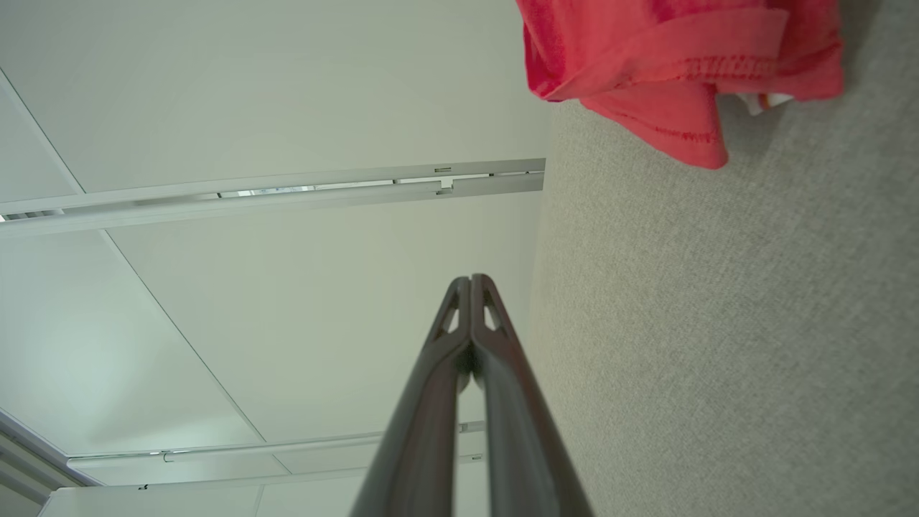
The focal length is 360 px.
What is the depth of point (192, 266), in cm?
82.2
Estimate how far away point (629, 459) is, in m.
0.252
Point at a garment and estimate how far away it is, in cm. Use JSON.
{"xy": [668, 58], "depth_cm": 10.3}
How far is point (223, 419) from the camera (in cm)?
114.5
